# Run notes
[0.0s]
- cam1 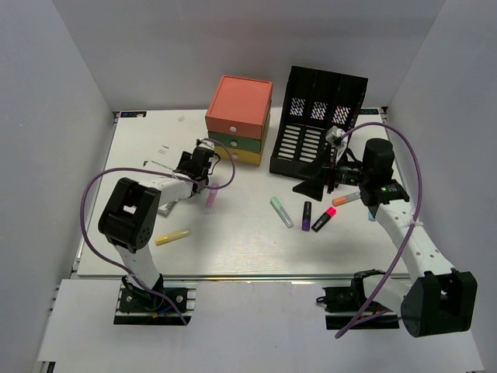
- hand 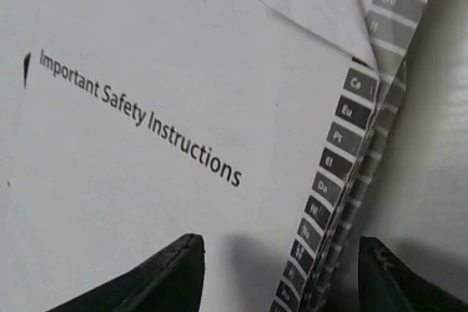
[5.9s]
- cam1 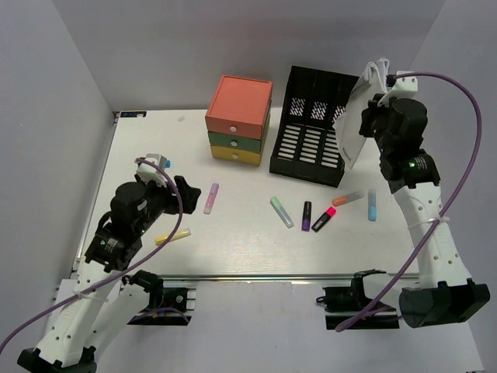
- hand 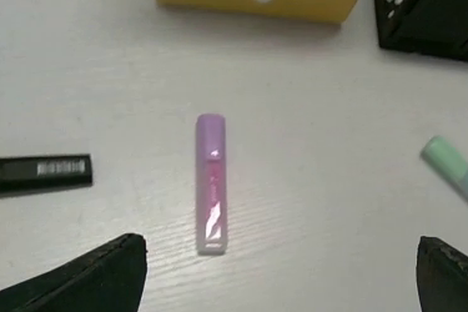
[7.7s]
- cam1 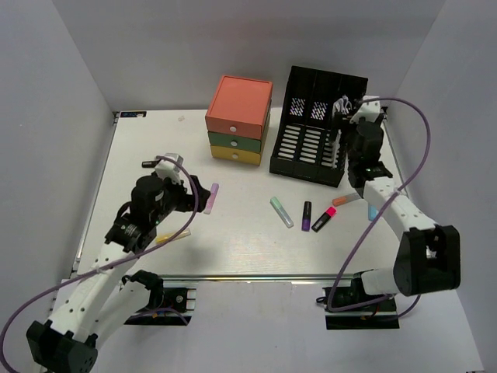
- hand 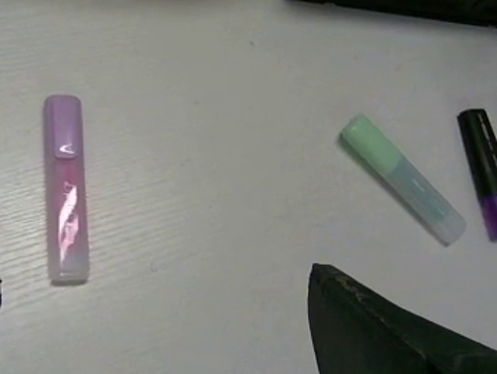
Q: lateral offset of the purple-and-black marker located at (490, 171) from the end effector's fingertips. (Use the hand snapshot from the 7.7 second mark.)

254 millimeters right

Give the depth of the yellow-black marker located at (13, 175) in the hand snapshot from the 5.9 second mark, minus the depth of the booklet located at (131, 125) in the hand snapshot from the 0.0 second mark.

154 millimeters

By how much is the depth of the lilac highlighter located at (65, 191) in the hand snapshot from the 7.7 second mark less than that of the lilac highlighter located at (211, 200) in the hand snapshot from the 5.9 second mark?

54 millimeters

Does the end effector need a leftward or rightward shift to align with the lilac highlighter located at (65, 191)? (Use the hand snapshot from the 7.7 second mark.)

left

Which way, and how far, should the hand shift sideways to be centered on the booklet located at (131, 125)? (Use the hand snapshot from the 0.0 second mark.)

62 millimeters left

